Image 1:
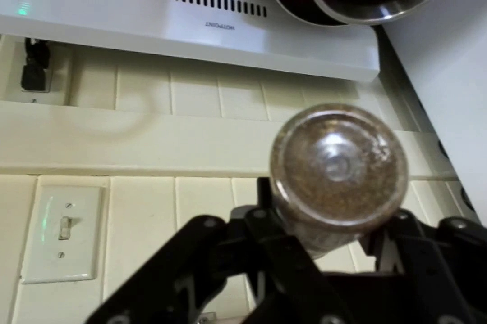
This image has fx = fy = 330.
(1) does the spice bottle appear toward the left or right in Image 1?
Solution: right
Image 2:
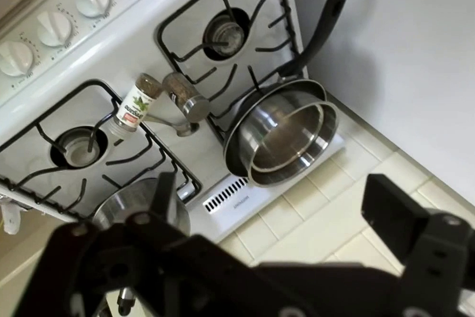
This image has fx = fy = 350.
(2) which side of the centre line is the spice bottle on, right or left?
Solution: left
